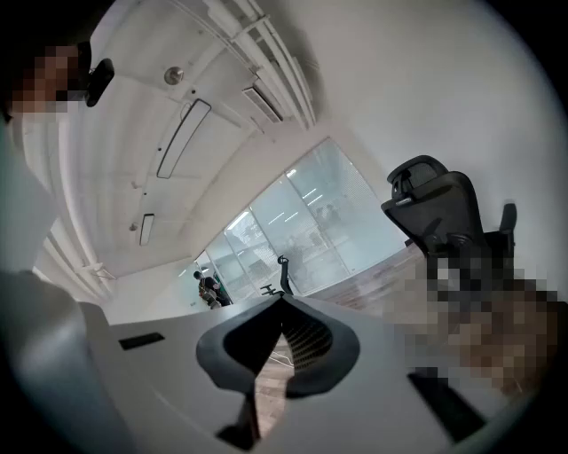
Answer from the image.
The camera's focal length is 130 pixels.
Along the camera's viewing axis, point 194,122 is 1.42 m out.
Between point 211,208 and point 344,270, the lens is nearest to point 344,270.
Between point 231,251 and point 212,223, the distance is 0.92 m.
